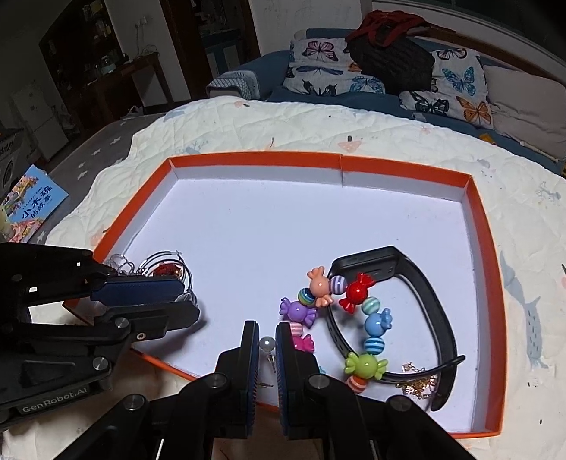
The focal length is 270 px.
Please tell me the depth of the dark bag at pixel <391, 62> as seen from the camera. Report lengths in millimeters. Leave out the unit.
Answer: 1117
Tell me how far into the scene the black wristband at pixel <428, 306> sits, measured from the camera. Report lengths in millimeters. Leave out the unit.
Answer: 134
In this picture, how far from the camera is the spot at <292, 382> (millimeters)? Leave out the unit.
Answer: 77
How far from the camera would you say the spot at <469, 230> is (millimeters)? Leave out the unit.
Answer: 173
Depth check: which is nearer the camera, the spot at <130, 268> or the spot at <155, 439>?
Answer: spot at <155, 439>
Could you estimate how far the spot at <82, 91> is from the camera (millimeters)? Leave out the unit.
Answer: 1640
